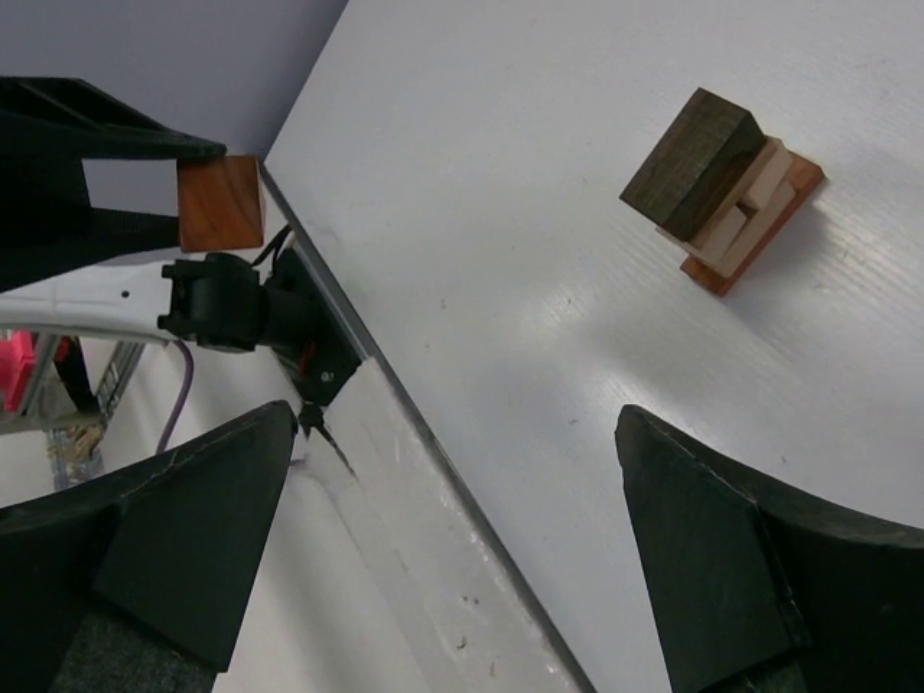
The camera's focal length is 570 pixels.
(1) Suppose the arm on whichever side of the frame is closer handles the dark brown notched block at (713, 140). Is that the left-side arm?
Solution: No.
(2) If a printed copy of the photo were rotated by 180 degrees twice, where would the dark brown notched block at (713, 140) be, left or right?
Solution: Right.
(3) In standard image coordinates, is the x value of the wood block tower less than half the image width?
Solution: No.
